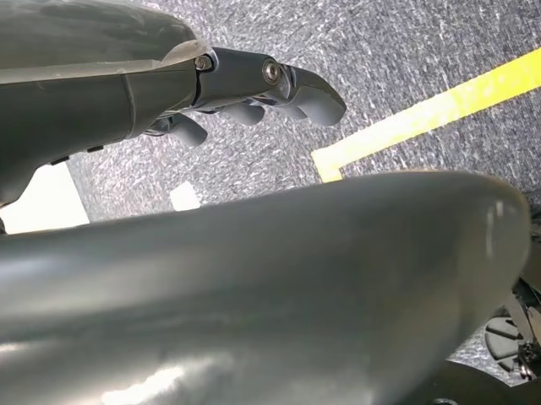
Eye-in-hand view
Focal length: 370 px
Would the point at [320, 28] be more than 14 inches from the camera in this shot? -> Yes.
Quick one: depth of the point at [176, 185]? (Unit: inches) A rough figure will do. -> Around 39 inches.
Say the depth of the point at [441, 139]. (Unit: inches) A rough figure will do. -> Around 23 inches.
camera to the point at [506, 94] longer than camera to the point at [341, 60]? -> No.
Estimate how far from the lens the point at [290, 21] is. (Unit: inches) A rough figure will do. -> Around 26 inches.
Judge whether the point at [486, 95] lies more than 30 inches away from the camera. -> No.
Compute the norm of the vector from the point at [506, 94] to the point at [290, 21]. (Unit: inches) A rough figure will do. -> Around 15 inches.
